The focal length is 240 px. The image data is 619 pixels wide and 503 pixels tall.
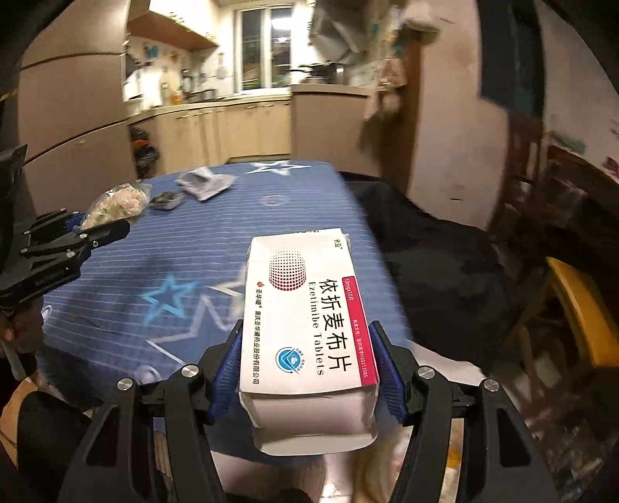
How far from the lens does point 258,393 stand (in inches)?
3.33

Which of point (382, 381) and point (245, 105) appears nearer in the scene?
point (382, 381)

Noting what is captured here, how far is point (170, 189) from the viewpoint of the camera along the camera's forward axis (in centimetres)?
47.4

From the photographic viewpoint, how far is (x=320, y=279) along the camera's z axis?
0.124 metres

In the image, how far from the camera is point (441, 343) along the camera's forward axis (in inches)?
27.06

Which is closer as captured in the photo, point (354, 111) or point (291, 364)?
point (291, 364)

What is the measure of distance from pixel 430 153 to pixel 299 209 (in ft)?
3.138

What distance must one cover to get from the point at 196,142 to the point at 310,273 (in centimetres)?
203.0

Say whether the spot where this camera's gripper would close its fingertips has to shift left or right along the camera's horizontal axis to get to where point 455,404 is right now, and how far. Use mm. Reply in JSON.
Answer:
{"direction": "right", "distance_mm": 50}

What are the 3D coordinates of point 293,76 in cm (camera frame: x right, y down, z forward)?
(-21.5, -245.9, 240.0)

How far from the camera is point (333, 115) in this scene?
3.579 ft

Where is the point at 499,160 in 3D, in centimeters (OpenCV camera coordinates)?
(109.6, -60.1, 94.8)

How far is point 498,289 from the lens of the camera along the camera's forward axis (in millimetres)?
670

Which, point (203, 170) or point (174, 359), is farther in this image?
point (203, 170)

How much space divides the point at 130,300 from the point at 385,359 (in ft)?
0.834

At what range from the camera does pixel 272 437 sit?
3.53 inches

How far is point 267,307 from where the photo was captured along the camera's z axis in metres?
0.113

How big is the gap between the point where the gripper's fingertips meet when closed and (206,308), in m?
0.121

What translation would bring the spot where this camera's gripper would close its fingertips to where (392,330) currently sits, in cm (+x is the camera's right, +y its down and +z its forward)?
(6.8, 1.8, 5.7)

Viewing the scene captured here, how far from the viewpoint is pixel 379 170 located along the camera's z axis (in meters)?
1.298

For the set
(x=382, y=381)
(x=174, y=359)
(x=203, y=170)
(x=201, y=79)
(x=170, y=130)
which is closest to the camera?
(x=382, y=381)

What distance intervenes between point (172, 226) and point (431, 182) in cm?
116.3

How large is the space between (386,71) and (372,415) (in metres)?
1.235

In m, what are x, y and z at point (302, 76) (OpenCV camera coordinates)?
(-0.089, -2.471, 2.409)

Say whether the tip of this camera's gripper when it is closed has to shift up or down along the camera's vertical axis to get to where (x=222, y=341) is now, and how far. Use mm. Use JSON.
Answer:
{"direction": "down", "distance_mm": 24}

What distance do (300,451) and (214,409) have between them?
52 millimetres

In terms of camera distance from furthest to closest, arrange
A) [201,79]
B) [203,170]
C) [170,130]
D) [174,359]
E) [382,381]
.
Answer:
[201,79] → [170,130] → [203,170] → [174,359] → [382,381]
